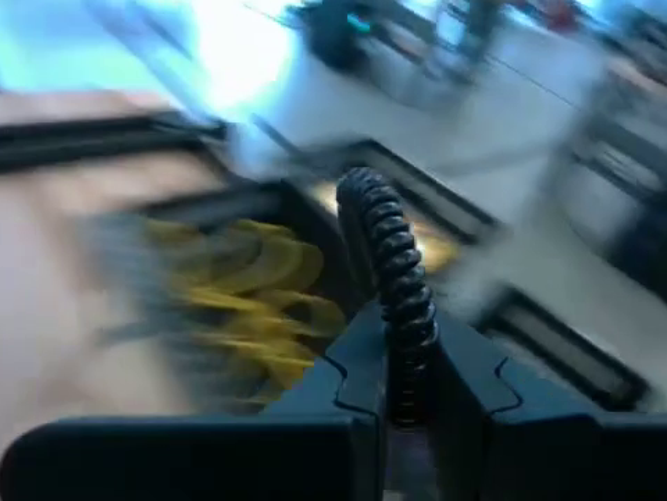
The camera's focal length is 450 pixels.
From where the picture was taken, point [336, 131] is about 2654 millimeters away.
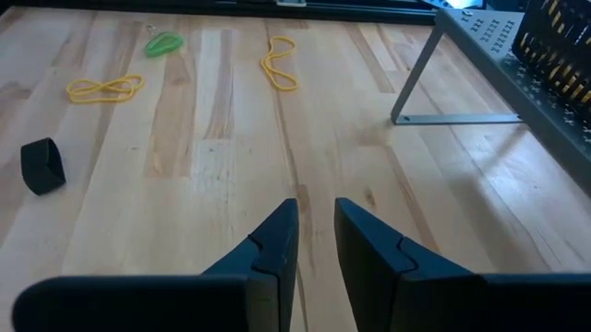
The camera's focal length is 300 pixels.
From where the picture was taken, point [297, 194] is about 290 millimeters away.
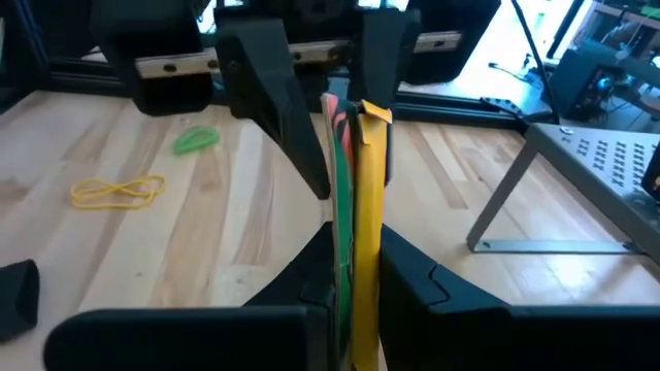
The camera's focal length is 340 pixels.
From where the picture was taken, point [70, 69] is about 459 millimeters away.
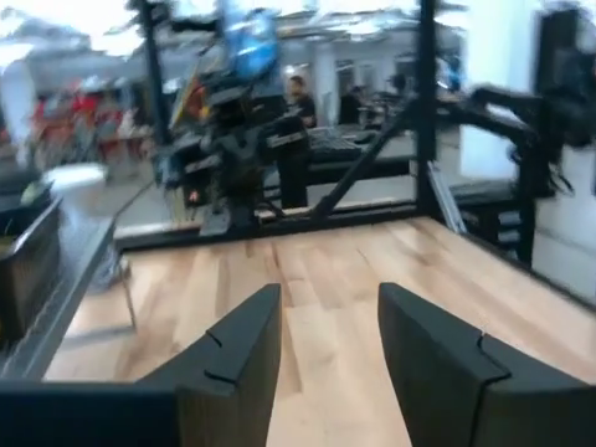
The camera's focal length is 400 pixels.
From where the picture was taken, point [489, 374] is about 60 millimeters away.
